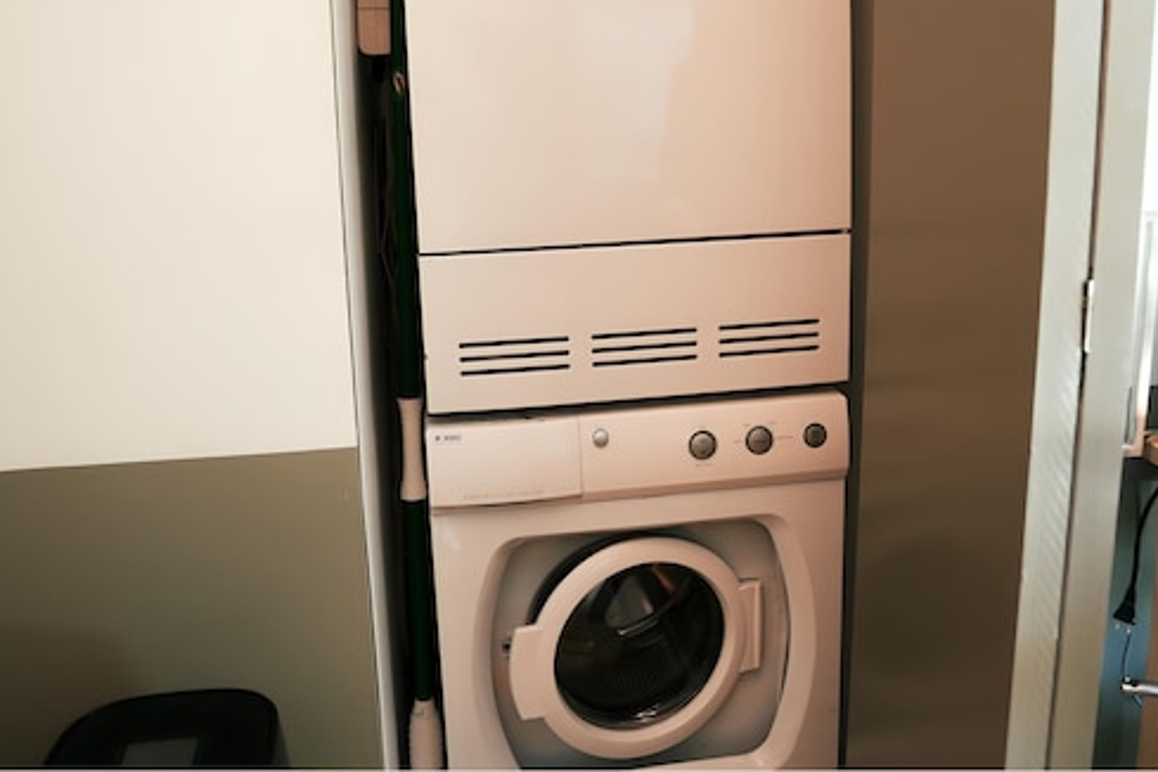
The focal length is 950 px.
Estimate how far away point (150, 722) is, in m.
1.232
